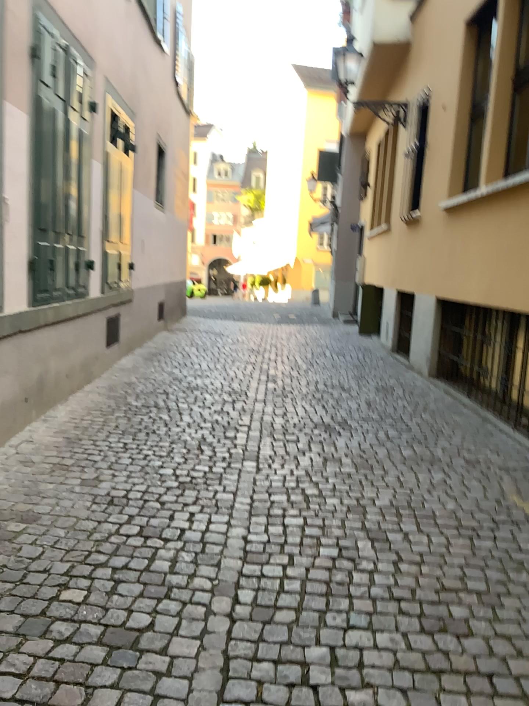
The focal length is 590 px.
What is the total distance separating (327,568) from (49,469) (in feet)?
5.97

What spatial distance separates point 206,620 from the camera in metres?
2.19

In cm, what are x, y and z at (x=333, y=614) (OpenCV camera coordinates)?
(27, 103, 225)

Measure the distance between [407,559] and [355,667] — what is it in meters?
0.85

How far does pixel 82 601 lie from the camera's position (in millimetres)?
2240

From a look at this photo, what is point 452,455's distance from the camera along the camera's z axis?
4.38 meters

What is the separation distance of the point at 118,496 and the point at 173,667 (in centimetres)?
142

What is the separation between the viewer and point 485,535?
9.97 ft

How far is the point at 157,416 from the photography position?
4703mm

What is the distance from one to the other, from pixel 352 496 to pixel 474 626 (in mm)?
1259

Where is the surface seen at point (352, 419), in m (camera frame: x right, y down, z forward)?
(0.74, 0.61, 4.91)

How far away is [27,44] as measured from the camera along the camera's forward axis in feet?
12.4

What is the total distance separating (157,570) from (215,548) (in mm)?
329

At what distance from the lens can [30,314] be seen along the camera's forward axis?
13.2ft

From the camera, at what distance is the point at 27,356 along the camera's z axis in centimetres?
406

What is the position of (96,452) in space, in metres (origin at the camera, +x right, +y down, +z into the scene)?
(-1.09, 0.70, 3.87)

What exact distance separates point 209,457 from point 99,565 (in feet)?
4.95

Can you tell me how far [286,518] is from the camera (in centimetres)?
311
